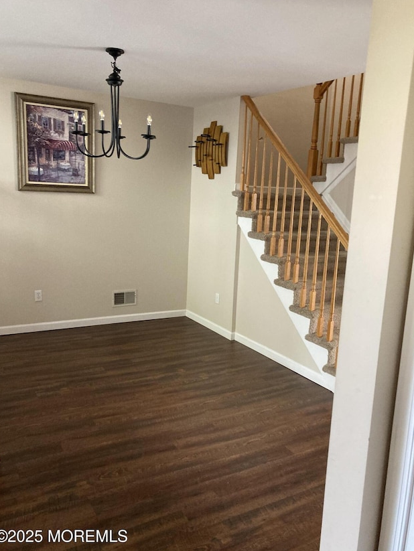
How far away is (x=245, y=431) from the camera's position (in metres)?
2.98

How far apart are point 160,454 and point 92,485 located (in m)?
0.44

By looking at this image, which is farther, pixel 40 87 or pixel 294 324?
pixel 40 87

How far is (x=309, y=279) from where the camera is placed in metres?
3.68

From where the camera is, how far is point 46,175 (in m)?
4.54

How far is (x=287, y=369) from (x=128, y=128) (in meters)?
2.99

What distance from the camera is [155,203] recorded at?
522 centimetres

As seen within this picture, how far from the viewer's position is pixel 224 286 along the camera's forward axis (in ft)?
16.1

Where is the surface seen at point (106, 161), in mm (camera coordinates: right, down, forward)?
(-1066, -1204, 4843)

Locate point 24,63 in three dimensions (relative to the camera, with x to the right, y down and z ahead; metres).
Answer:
(-1.44, -1.68, 3.62)

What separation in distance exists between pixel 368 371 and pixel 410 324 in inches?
6.2

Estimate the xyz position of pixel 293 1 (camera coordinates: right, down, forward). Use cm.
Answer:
(41, -131, 218)

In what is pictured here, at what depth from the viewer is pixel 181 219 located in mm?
5421

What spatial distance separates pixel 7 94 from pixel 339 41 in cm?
308

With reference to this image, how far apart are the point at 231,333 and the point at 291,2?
3.27 metres

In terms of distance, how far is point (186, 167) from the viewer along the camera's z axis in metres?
5.36

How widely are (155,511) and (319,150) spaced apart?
4599mm

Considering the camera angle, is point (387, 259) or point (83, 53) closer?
point (387, 259)

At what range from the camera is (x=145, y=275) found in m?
5.30

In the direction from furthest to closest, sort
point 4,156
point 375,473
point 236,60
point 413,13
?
point 4,156 > point 236,60 > point 375,473 > point 413,13

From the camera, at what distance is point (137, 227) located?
5145mm

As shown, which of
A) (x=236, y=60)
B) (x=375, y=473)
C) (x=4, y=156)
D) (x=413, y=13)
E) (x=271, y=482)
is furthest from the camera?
(x=4, y=156)

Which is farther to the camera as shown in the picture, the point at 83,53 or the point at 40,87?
the point at 40,87
